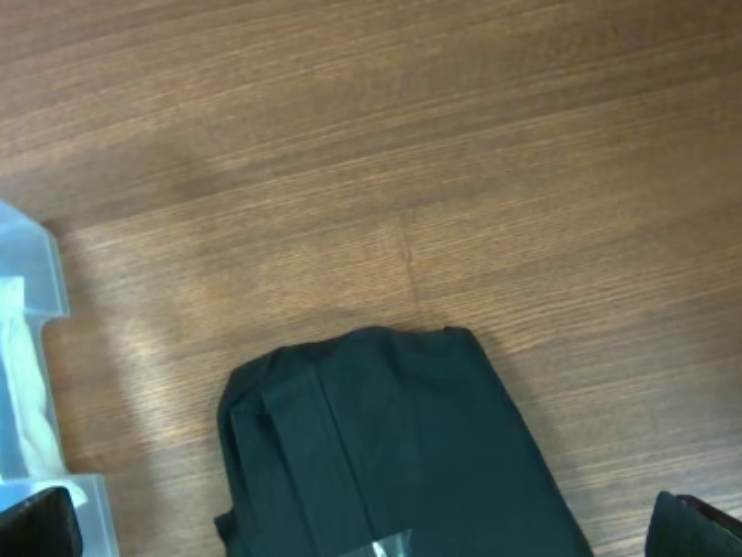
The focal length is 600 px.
how much further forward from the fingertips to the garment near (376, 442)
(Unit: cm) Digits only. Answer: 18.2
